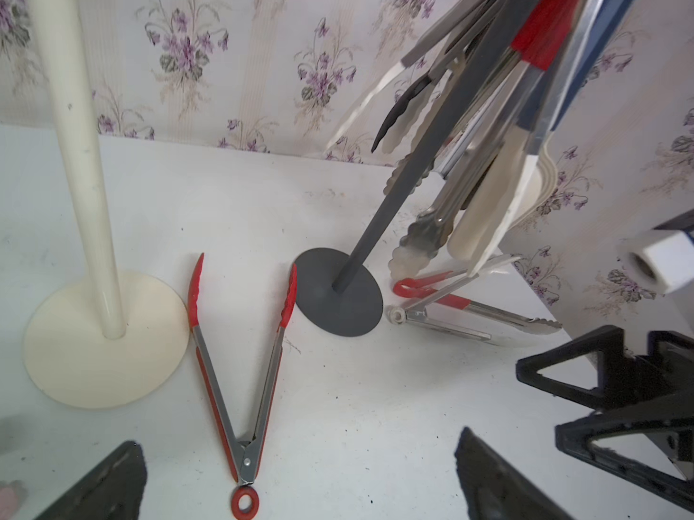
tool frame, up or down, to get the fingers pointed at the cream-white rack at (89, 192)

up

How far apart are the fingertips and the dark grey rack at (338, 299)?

0.340m

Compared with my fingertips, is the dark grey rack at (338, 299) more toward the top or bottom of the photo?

top

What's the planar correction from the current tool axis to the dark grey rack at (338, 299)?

right 0.048m; down 0.135m

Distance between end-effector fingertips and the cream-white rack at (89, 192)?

0.185m

